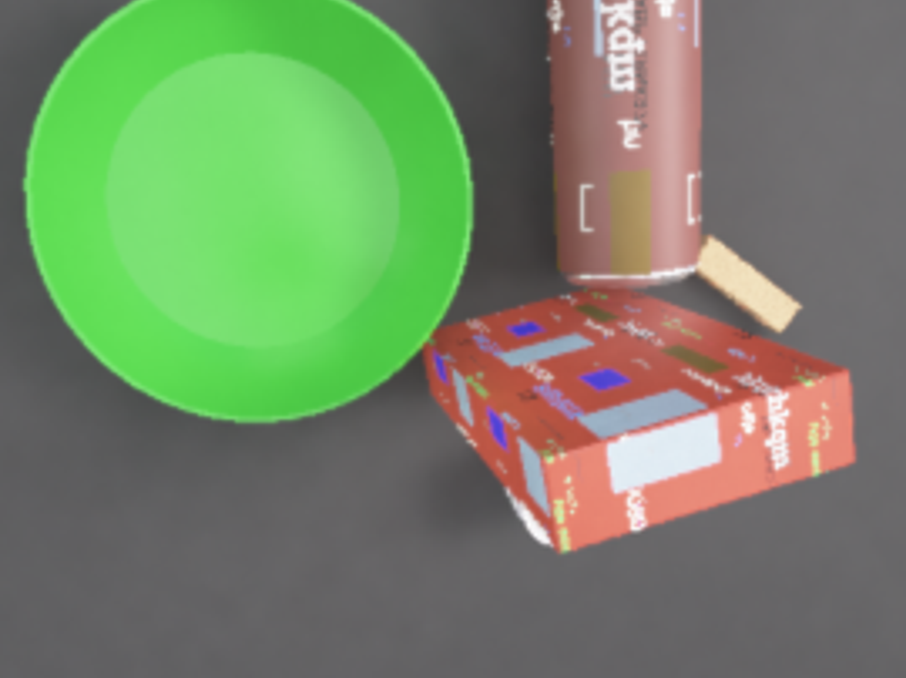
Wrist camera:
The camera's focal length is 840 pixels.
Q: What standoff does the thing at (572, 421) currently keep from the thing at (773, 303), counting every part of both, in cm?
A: 3.3
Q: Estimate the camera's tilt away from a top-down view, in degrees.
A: 19
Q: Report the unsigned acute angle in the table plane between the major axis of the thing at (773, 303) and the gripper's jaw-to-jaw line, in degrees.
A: 33
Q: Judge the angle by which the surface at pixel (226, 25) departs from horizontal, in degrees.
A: 52
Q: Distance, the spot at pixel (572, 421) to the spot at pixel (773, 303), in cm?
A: 18.5
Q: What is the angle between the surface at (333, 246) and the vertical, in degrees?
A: 90
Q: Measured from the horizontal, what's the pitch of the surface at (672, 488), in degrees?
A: 0
